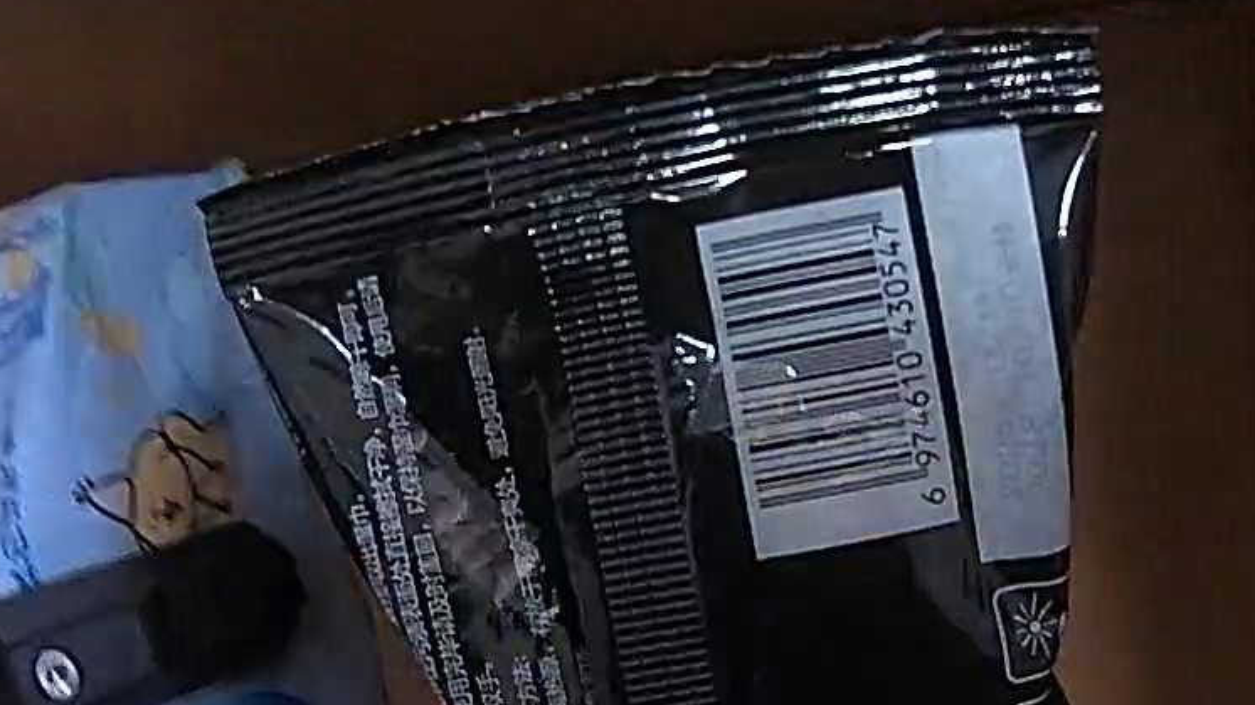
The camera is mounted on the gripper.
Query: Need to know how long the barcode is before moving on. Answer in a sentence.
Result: The object referred to as the barcode is roughly 1.0 inches long.
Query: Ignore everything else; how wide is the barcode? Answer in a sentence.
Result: The real width of the barcode is roughly 0.6 inches.
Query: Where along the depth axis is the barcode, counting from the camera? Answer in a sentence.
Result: The barcode appears at a camera distance of 2.8 inches.
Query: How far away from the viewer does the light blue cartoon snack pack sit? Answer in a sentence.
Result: The distance between the lens and the light blue cartoon snack pack is 3.9 inches.
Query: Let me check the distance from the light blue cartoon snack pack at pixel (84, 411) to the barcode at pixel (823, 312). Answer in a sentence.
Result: Measured in 3D, the distance from the light blue cartoon snack pack at pixel (84, 411) to the barcode at pixel (823, 312) is 3.4 inches.
